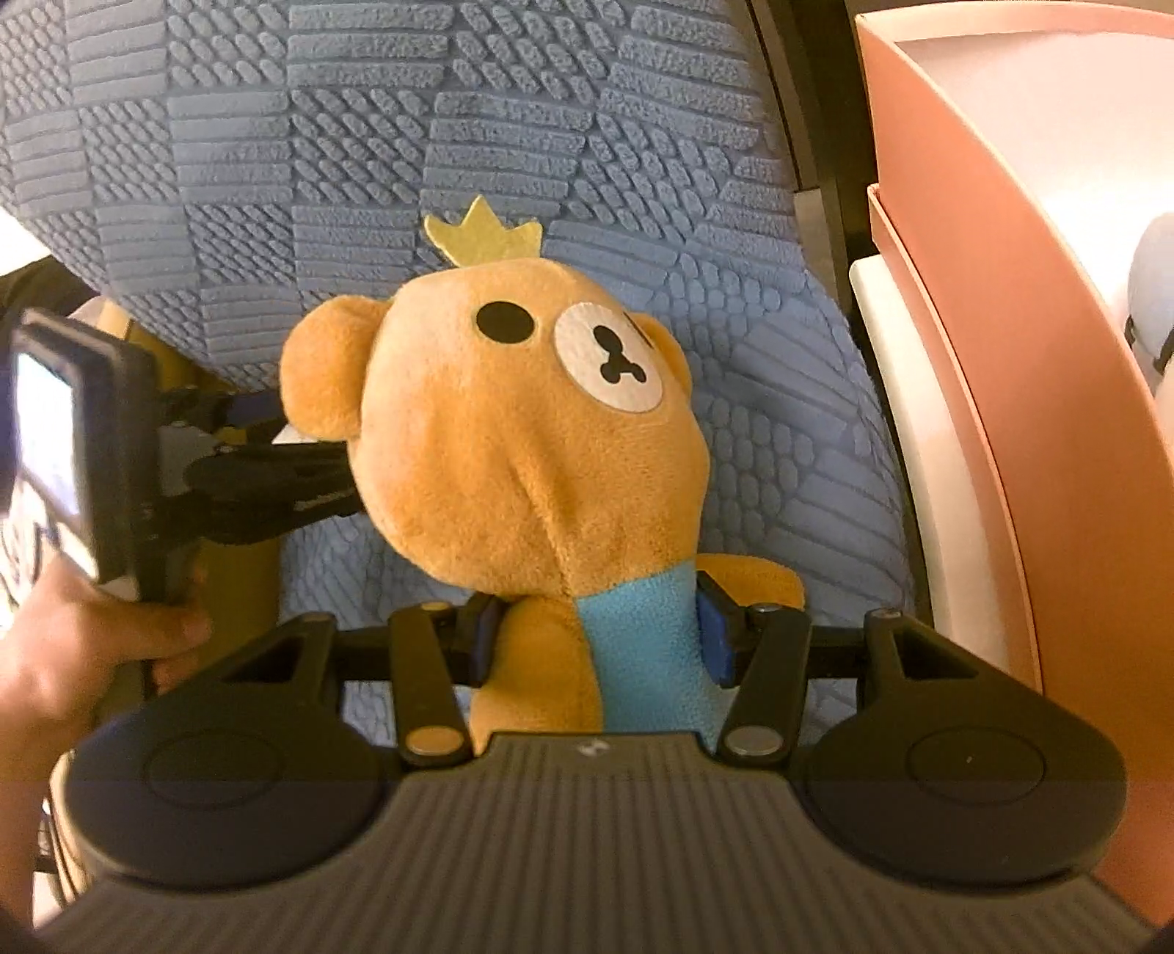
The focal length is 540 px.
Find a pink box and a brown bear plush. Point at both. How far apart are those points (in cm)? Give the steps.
Pink box: at (1037, 260), depth ≈ 9.1 cm
Brown bear plush: at (515, 422), depth ≈ 10.7 cm
Offset in the image plane ≈ 12.8 cm
Depth offset = 10.7 - 9.1 = 1.6 cm
Straight-line distance = √(offset in the image plane² + depth offset²) = √(12.8² + 1.6²) = 12.9 cm
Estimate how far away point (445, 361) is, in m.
0.11
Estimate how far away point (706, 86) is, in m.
0.17
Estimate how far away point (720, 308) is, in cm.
24.8
